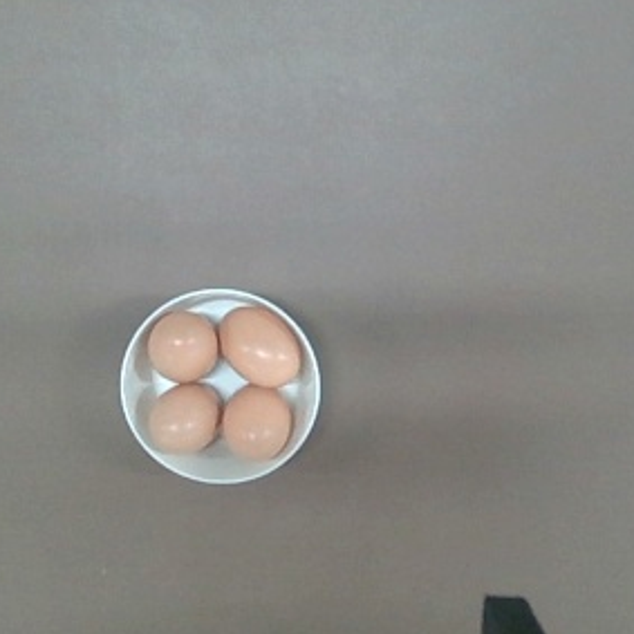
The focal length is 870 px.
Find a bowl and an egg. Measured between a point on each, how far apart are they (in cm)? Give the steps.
Bowl: pixel (213, 467), depth ≈ 53.6 cm
Egg: pixel (258, 343), depth ≈ 51.7 cm
Gap across the image ≈ 8.2 cm
Depth gap = 53.6 - 51.7 = 1.9 cm
Distance = √(gap across the image² + depth gap²) = √(8.2² + 1.9²) = 8.4 cm
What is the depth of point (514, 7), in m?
0.530
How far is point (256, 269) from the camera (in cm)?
55.6
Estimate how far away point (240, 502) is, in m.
0.579
